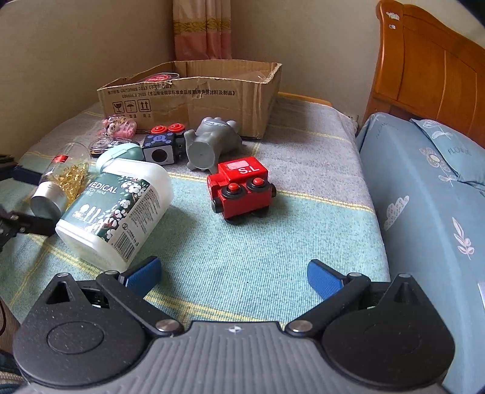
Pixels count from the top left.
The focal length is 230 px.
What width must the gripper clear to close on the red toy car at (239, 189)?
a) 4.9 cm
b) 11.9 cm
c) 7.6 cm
a) 4.9 cm

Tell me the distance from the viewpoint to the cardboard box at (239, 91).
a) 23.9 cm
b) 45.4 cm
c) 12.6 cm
a) 23.9 cm

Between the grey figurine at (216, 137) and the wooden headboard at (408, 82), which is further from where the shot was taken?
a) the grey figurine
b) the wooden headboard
b) the wooden headboard

